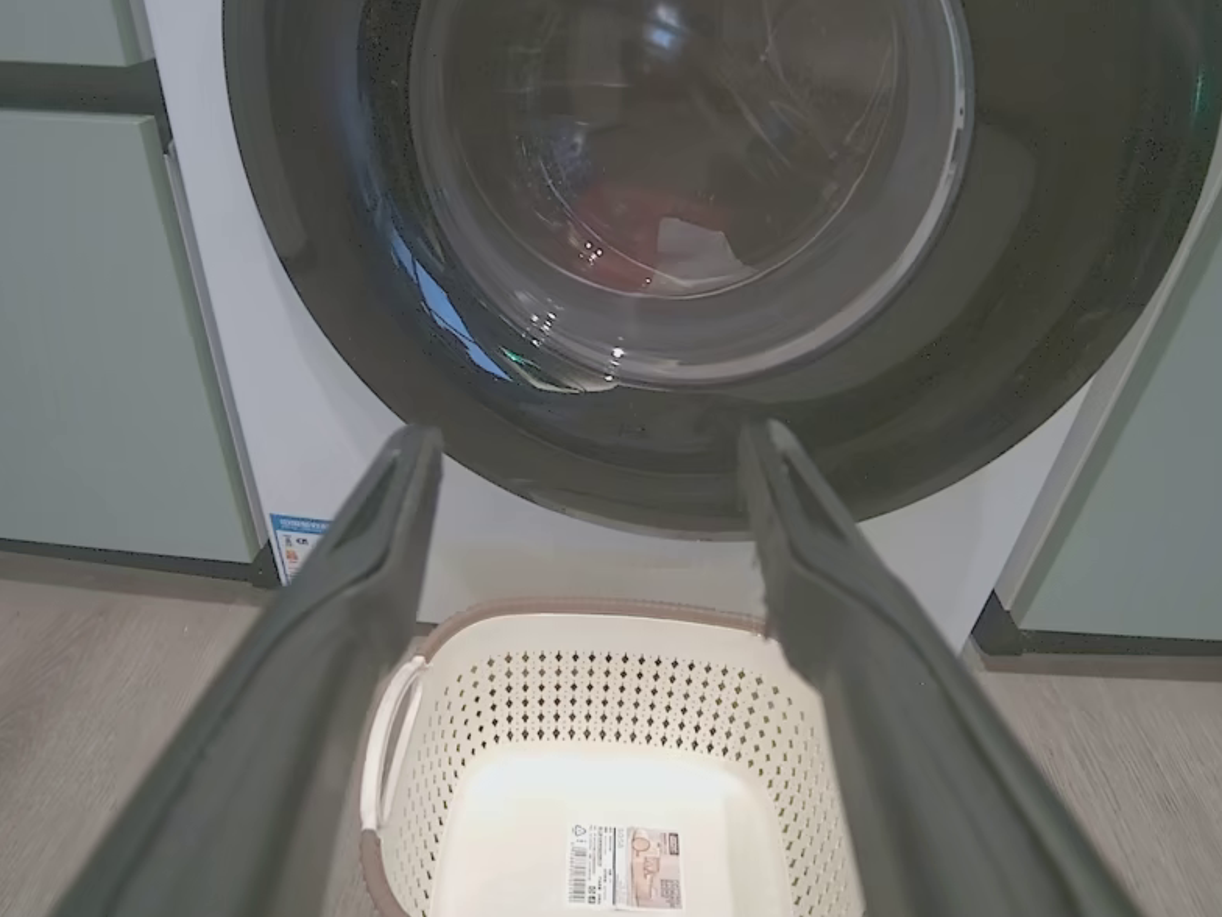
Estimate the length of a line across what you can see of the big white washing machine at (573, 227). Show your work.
Physical size ≈ 56.0 cm
Edges: (186, 227), (1180, 227)
Size in pixels = 1180 − 186 = 994 px
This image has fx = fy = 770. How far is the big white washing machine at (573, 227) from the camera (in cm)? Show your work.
Distance = focal length × physical size ÷ size in pixels = 770 × 56.0 ÷ 994 = 43.4 cm
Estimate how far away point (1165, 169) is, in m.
0.348
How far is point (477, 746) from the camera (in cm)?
58.9
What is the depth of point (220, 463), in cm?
60.9
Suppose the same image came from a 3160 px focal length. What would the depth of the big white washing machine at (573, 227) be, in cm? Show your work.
Distance = focal length × physical size ÷ size in pixels = 3160 × 56.0 ÷ 994 = 178.0 cm
